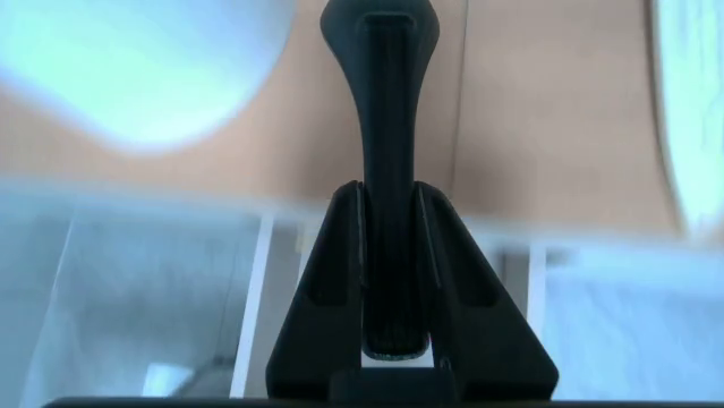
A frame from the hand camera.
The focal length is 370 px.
- which farther the spot at pixel (585, 298) or the spot at pixel (273, 205): the spot at pixel (585, 298)
- far object the spot at pixel (35, 340) vs the spot at pixel (602, 371): the spot at pixel (35, 340)
- est. distance the spot at pixel (273, 205) to the spot at pixel (567, 375): 91.2 centimetres
- distant one of the spot at pixel (66, 303), the spot at pixel (567, 375): the spot at pixel (66, 303)
- real distance the spot at pixel (585, 298) to the spot at pixel (635, 295): 10.9 centimetres
